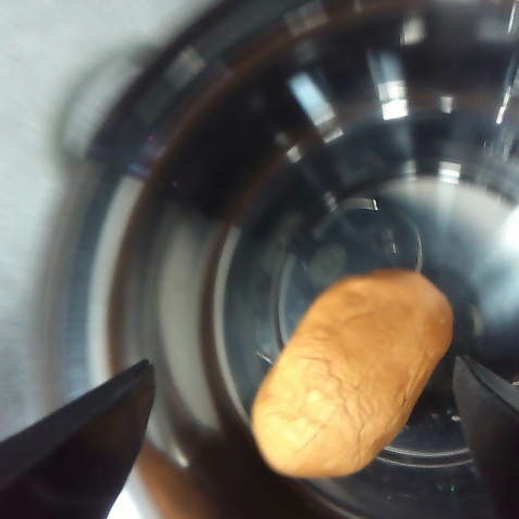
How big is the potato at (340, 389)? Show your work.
Real size ≈ 8.5 cm
Edges: (287, 475), (414, 273)
Apparent size = √((414 - 287)² + (475 - 273)²) = 239 px
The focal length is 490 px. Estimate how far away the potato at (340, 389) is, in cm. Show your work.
Depth = focal length × real size / apparent size = 490 × 8.5 / 239 = 17.4 cm
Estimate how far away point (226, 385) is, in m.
0.23
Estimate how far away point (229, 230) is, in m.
0.23
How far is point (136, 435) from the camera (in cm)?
11.2
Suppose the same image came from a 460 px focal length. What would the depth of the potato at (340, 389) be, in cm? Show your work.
Depth = focal length × real size / apparent size = 460 × 8.5 / 239 = 16.4 cm
